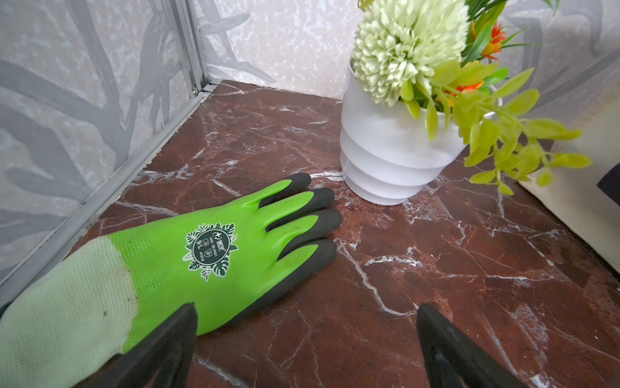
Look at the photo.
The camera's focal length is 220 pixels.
How far left or right should I steer the arm to line up with the flower pot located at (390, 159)? (Unit: cm) Answer in a sentence. Answer: The lateral offset of the flower pot from the gripper fingertips is 7.0 centimeters right.
What advance is still needed to bring the fingertips level with the flower pot? (Unit: cm) Answer in a sentence. Answer: The flower pot lies ahead of the gripper tips, along the gripper axis, by 11.5 centimeters.
up or down, gripper frame, gripper line to the flower pot, how far
(Unit: cm) Answer in a sentence. Answer: In the tool frame, the up-or-down offset from the tool line to the flower pot is 2.8 centimeters up.
